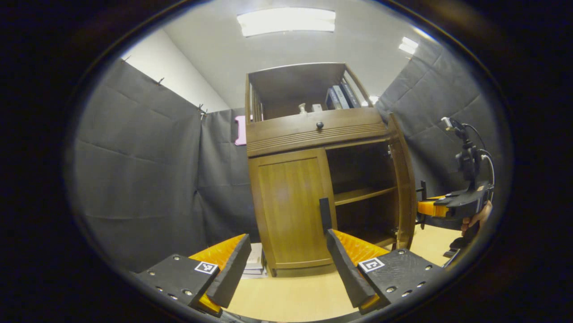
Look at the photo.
[request] Could you estimate how far pixel (x=215, y=256) is from the camera? I need it in centimetres. Leave out the unit.
[reply] 7.5
[request] Along the viewing direction, how far away is pixel (x=229, y=260)? I need it in centimetres. Leave out the unit.
[reply] 7.5
[request] Checking: how far is pixel (x=215, y=256) from pixel (x=229, y=260)? I need it in centimetres. Leave out the unit.
[reply] 1.2
